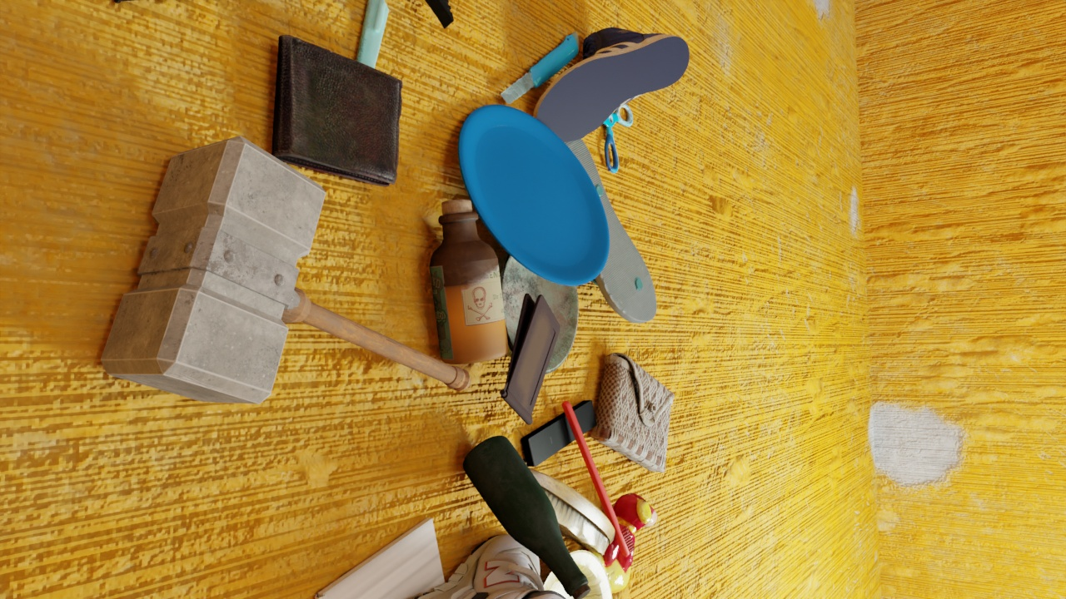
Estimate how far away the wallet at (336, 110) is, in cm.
64.5
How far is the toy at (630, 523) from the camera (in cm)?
98.5
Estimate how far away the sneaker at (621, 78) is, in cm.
98.0
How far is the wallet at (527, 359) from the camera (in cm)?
78.8
